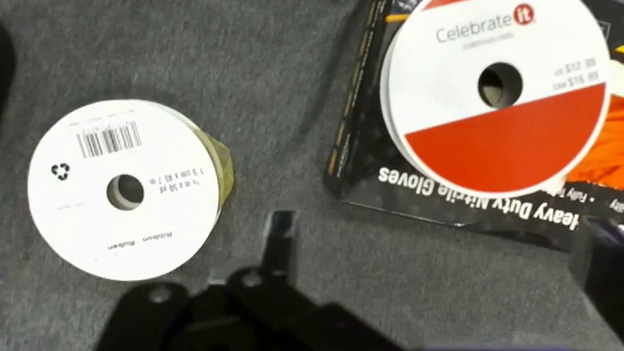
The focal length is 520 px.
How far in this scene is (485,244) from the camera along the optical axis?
0.328 meters

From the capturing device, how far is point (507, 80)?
23.2cm

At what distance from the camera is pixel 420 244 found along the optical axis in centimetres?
32.6

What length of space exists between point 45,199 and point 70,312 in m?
0.074

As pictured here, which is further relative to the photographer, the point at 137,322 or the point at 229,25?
the point at 229,25

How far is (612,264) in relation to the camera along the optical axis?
13.4 centimetres

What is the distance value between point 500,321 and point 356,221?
0.394ft

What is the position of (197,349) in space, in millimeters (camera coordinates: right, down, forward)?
(-24, 37, 111)

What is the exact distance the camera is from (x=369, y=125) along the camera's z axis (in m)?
0.258

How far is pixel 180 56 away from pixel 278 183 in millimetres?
95

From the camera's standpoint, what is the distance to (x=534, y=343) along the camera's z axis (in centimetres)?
34.1

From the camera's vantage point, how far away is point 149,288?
108mm

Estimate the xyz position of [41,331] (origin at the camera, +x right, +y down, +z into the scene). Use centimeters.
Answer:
(-16.4, 9.5, 32.6)

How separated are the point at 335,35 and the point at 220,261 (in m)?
0.154

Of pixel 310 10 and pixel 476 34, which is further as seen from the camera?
pixel 310 10

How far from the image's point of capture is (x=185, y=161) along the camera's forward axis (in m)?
0.292

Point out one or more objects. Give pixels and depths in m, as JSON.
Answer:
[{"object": "orange-and-white spool", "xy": [493, 125], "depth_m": 0.228}]
